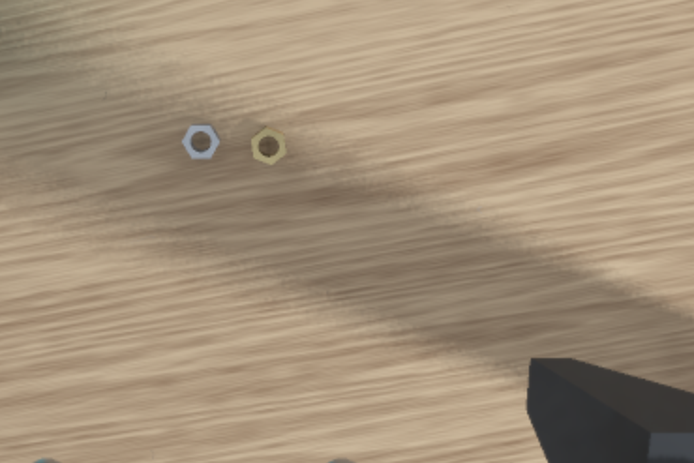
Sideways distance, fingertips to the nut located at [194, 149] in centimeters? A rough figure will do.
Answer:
left 3
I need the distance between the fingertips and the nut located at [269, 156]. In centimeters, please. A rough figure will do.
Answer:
25
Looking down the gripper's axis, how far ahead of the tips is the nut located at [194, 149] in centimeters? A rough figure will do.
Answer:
25
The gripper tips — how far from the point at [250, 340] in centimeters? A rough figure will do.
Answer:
27
